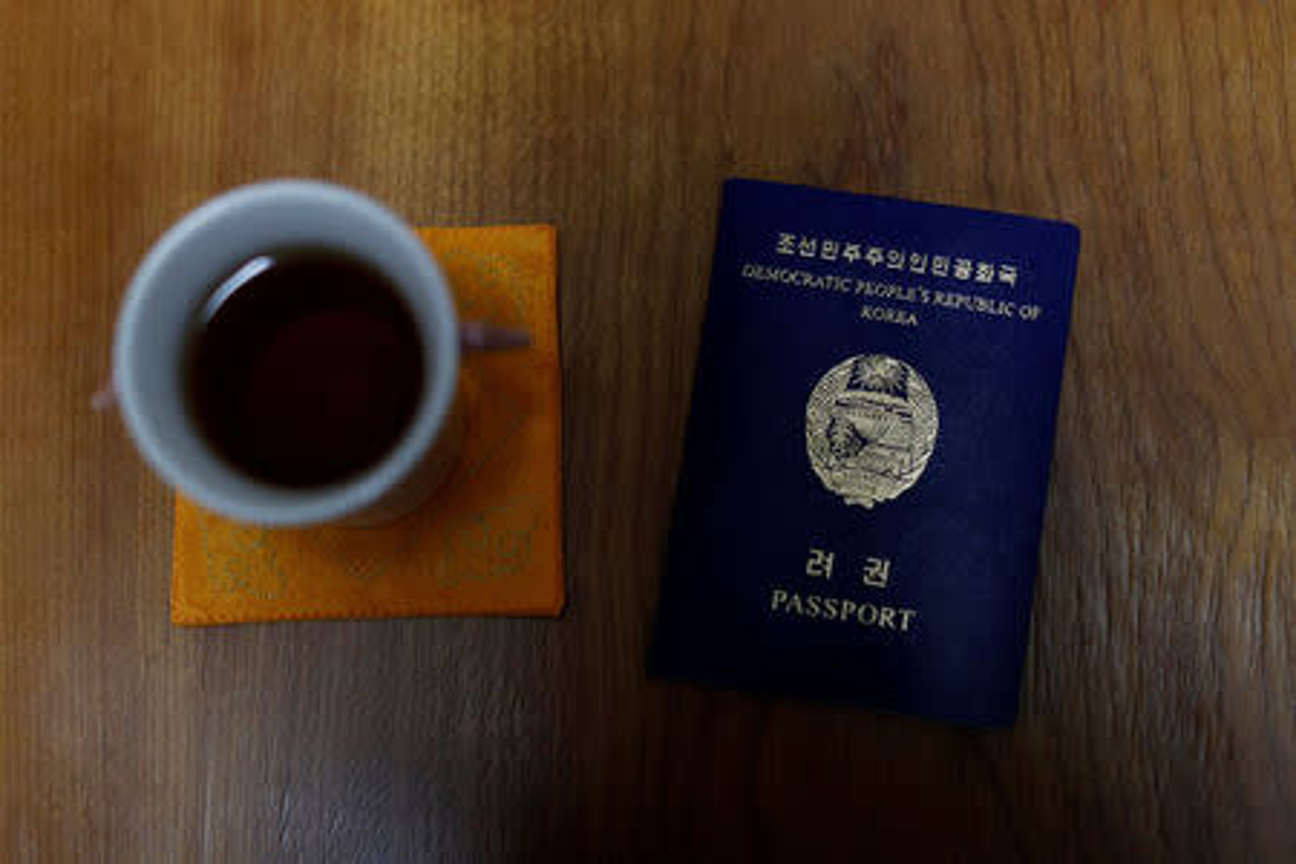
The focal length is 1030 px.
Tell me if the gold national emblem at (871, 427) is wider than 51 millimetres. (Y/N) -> N
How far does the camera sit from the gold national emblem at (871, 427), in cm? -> 26.7
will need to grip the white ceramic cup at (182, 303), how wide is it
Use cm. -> 7.3
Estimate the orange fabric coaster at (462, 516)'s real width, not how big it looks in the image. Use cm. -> 10.3
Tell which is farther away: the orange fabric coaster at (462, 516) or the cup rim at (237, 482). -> orange fabric coaster
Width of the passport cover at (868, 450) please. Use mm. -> 94
